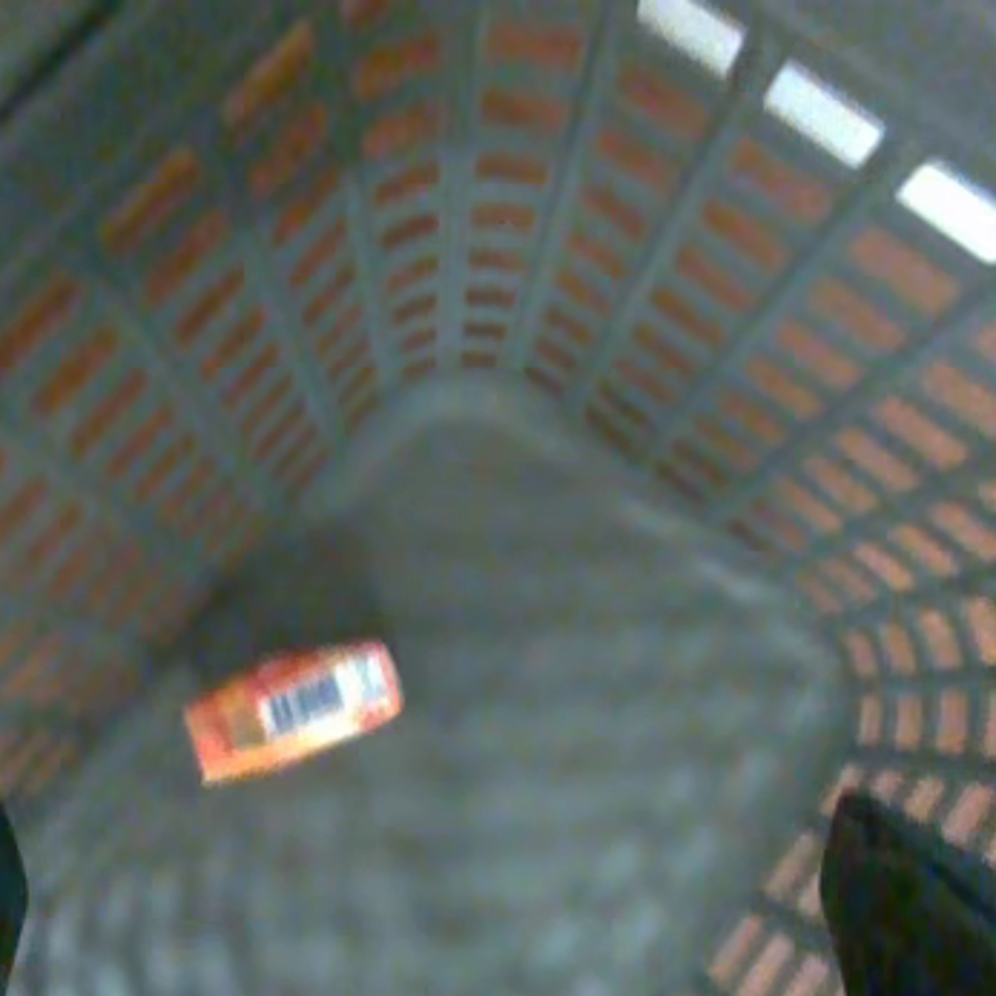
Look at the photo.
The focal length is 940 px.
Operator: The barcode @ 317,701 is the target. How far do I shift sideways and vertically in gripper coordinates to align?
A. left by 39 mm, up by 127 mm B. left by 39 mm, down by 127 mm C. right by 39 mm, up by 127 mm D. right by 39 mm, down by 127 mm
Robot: B
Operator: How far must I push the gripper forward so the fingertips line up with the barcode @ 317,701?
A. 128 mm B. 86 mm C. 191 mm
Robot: C
